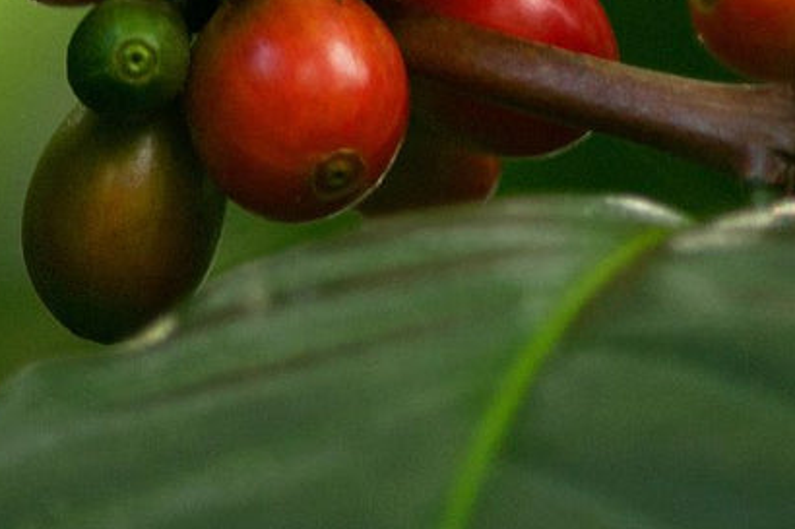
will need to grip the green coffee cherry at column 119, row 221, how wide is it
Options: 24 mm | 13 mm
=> 13 mm
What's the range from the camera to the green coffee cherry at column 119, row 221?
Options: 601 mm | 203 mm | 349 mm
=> 203 mm
